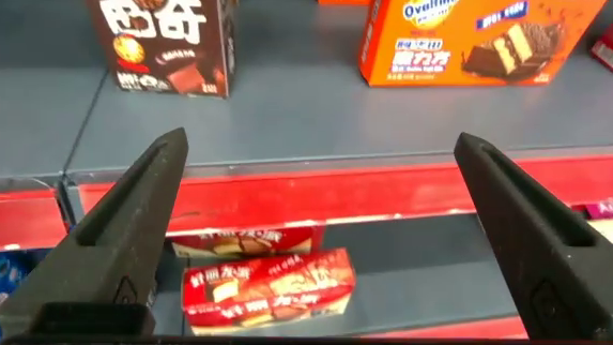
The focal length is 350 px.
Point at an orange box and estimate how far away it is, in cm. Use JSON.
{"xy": [477, 21], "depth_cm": 26.1}
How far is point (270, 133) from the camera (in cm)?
25.0
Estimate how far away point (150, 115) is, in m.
0.26
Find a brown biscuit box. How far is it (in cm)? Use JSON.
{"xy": [162, 1], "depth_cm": 22.1}
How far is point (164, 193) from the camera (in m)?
0.10
